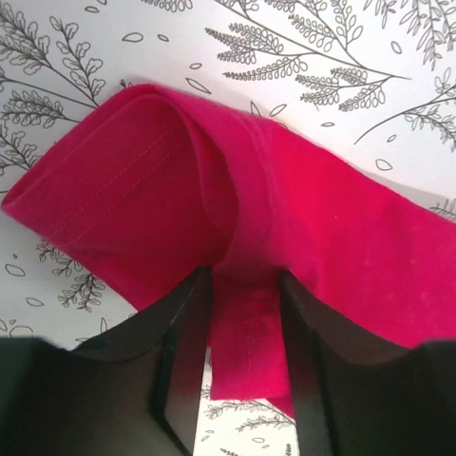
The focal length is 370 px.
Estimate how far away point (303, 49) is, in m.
0.13
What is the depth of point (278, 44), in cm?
12.4
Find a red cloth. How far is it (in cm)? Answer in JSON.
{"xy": [170, 182], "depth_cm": 12.9}
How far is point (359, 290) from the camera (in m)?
0.17
